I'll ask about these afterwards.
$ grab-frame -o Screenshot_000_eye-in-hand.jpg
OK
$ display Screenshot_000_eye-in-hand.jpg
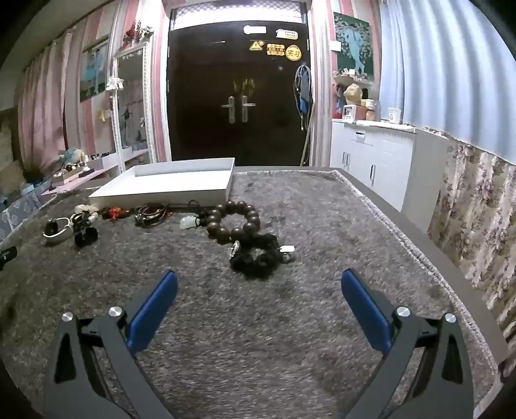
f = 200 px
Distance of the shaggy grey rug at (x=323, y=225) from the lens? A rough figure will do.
288mm
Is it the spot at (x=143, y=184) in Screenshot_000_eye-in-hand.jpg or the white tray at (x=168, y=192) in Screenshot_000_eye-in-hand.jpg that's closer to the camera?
the white tray at (x=168, y=192) in Screenshot_000_eye-in-hand.jpg
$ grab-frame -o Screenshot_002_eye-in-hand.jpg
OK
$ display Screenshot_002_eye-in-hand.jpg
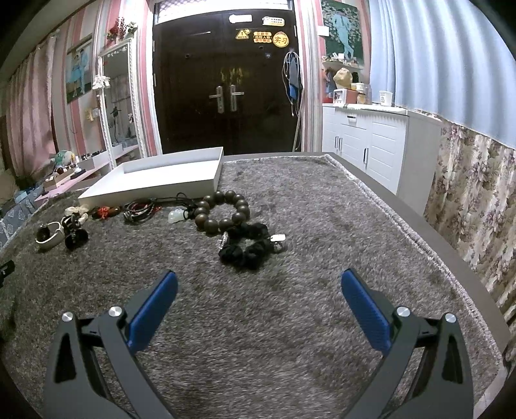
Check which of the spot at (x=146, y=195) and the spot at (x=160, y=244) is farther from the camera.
the spot at (x=146, y=195)
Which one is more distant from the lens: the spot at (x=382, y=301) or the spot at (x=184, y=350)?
the spot at (x=184, y=350)
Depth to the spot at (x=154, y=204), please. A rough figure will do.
300mm
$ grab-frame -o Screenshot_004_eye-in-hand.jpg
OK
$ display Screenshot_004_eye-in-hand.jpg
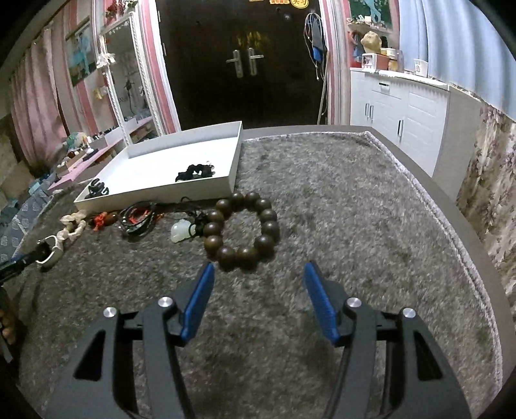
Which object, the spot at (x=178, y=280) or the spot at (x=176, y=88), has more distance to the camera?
the spot at (x=176, y=88)
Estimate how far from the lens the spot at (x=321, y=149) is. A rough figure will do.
336mm
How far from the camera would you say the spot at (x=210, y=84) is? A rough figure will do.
1482mm
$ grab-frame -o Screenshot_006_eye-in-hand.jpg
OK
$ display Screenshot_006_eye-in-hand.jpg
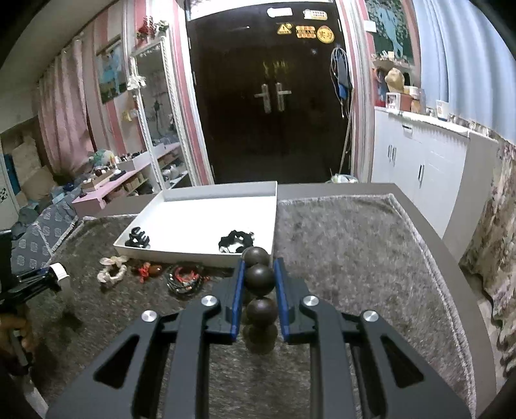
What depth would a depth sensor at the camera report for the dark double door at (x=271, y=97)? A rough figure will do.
1553mm
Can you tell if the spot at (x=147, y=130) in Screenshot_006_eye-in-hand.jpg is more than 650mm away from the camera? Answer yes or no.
yes
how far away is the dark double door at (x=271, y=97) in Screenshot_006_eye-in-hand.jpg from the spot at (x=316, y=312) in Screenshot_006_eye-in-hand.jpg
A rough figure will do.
1825mm
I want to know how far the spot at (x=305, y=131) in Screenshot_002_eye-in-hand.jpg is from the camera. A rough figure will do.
1761mm
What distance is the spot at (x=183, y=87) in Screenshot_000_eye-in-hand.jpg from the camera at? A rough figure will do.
1569mm
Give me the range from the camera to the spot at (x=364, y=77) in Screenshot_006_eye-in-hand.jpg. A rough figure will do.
1103mm
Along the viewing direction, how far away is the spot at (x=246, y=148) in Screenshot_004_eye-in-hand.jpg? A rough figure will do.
371mm
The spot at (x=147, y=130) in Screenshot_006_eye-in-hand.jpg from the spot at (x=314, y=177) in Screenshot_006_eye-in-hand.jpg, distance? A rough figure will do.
1675mm
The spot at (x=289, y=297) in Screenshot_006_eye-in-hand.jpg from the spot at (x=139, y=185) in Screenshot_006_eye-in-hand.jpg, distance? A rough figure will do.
1892mm
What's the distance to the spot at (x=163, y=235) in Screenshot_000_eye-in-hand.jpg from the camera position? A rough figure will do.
269mm
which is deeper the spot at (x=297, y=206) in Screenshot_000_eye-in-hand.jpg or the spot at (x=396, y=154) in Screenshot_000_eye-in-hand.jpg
the spot at (x=396, y=154) in Screenshot_000_eye-in-hand.jpg
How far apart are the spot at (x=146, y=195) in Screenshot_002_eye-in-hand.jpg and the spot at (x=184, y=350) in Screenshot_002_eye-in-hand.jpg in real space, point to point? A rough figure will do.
281mm
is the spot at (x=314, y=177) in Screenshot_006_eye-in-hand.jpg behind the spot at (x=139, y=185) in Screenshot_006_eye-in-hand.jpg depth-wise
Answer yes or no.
yes
